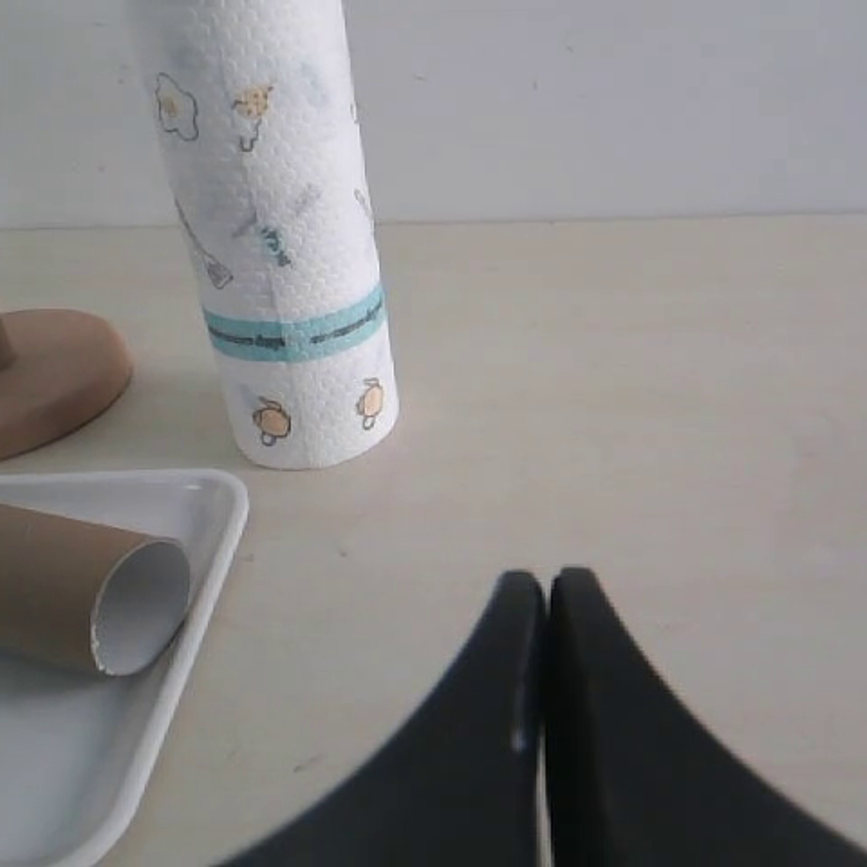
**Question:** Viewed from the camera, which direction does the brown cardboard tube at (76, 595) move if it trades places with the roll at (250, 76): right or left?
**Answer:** right

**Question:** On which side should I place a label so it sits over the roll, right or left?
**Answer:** left

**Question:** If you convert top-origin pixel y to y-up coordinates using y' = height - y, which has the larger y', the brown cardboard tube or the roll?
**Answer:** the roll

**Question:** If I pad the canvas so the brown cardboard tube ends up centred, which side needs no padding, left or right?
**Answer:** right

